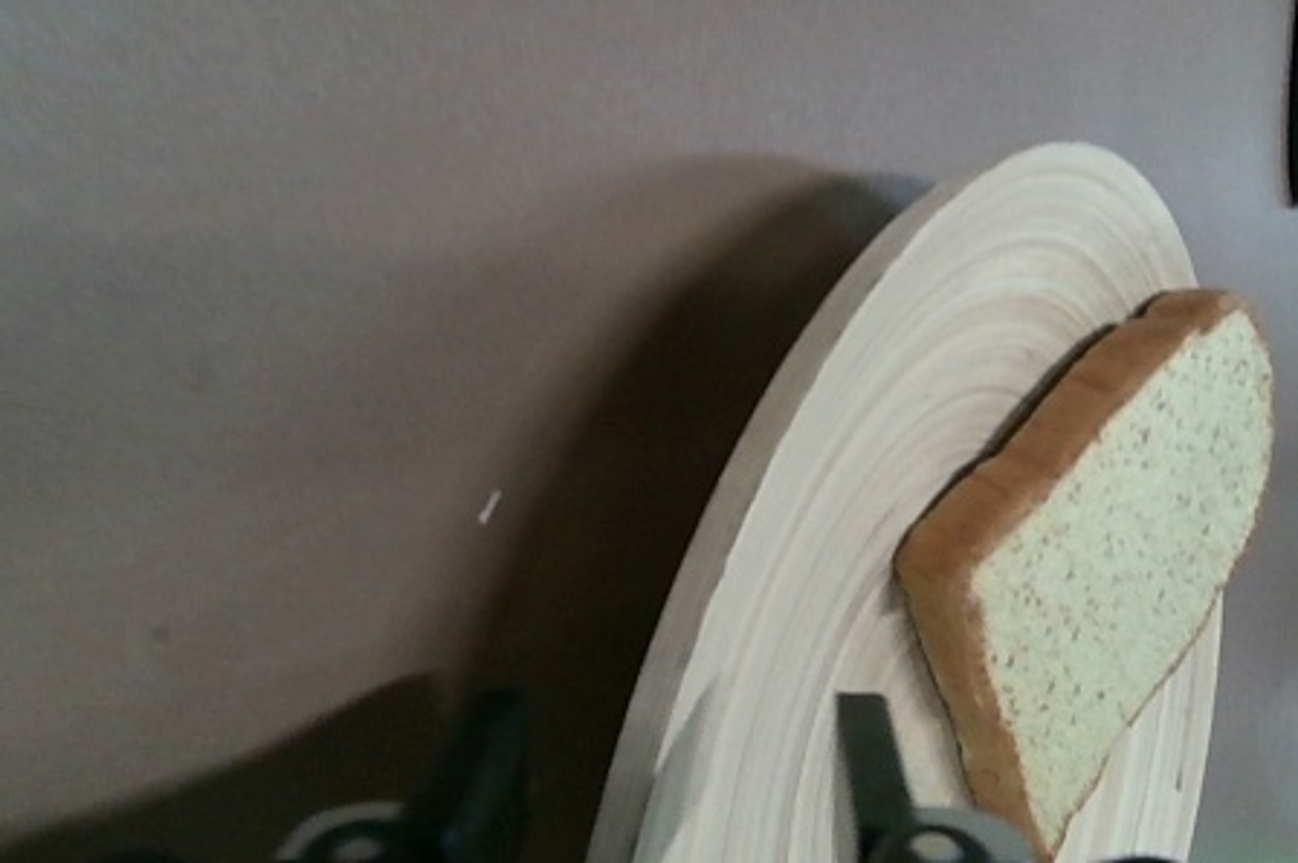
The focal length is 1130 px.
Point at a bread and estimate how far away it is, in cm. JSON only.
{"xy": [1067, 569], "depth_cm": 27.2}
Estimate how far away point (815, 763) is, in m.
0.23
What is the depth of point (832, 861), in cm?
24.0
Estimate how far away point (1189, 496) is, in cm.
31.1
